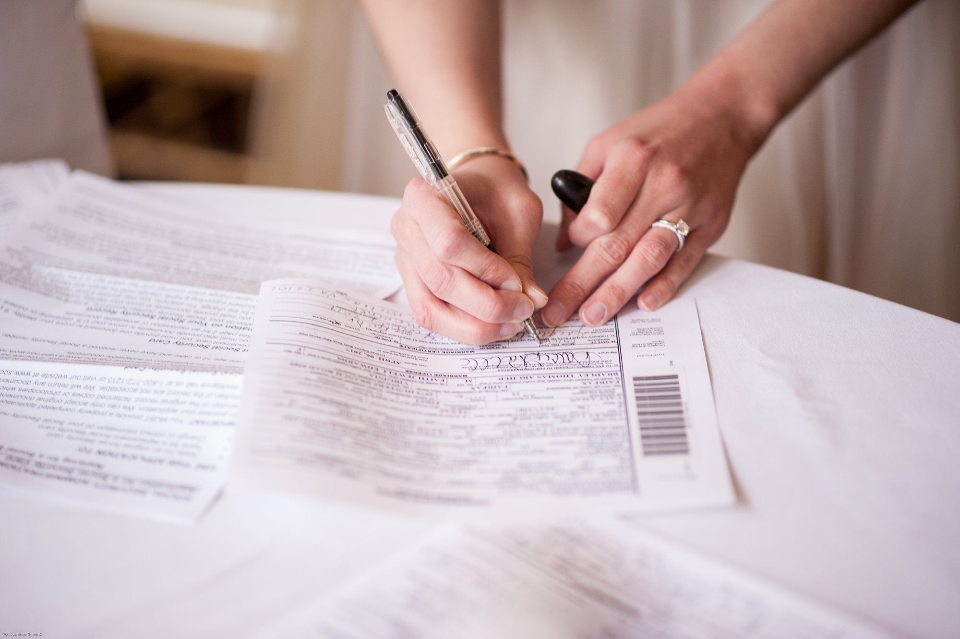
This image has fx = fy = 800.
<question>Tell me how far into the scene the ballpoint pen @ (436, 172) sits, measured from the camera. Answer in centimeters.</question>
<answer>38.7 centimeters</answer>
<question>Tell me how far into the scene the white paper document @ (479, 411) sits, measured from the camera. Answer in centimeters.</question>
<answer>35.6 centimeters</answer>
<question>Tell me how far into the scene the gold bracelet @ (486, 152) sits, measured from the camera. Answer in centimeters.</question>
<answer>47.9 centimeters</answer>
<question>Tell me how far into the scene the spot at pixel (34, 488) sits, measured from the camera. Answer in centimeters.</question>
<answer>32.5 centimeters</answer>
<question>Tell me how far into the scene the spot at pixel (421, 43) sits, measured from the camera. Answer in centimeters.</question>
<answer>55.0 centimeters</answer>
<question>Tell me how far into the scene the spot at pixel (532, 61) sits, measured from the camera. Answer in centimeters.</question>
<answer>70.9 centimeters</answer>
